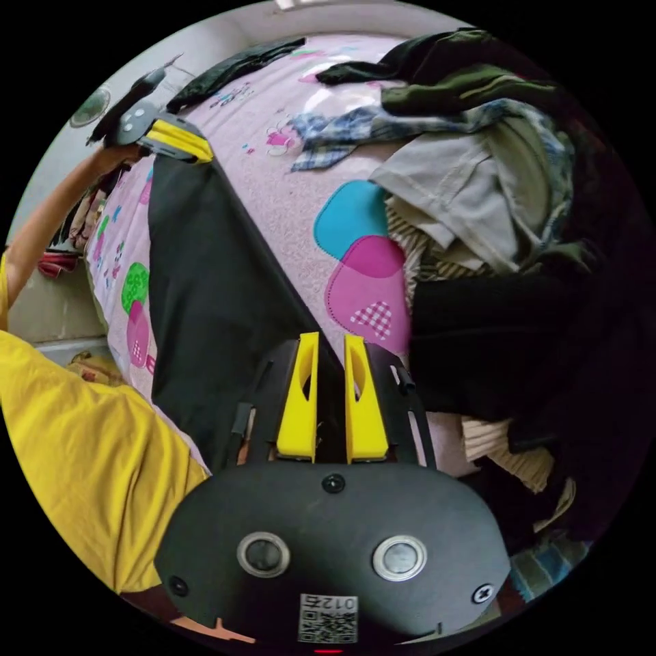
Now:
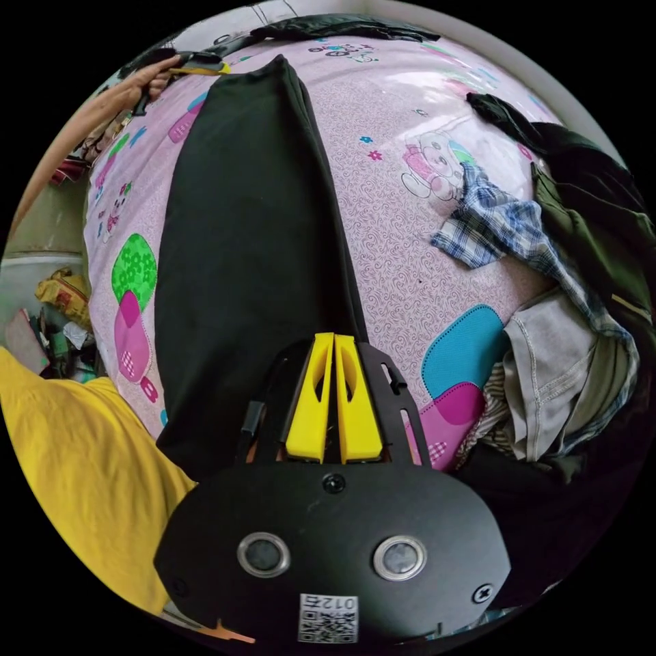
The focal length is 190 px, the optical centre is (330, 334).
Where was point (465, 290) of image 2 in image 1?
[328, 180]
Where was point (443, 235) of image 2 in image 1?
[297, 162]
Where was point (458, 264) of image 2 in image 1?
[315, 171]
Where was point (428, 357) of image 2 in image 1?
[317, 230]
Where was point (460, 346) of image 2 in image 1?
[342, 213]
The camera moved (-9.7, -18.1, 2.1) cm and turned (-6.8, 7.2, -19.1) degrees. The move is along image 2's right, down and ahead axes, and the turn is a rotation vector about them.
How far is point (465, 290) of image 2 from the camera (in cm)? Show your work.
Match in image 1: (328, 180)
Lens distortion: too large to triangulate
Estimated depth ≈ 16.9 cm
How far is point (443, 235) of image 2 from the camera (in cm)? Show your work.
Match in image 1: (297, 162)
Lens distortion: too large to triangulate
Estimated depth ≈ 15.7 cm
